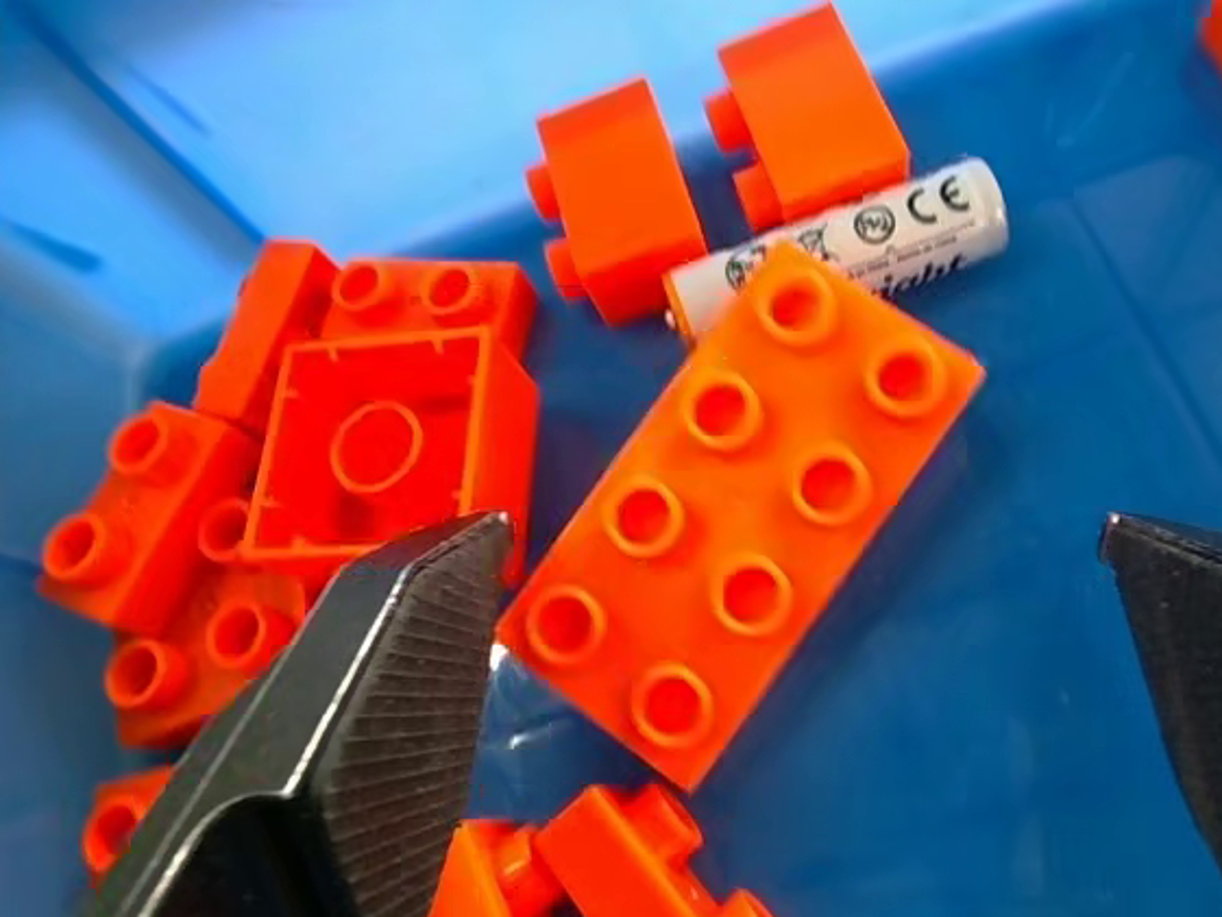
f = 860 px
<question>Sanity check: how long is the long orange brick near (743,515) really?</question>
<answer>Around 6.1 cm.</answer>
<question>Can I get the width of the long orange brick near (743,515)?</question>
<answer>Around 3.1 cm.</answer>
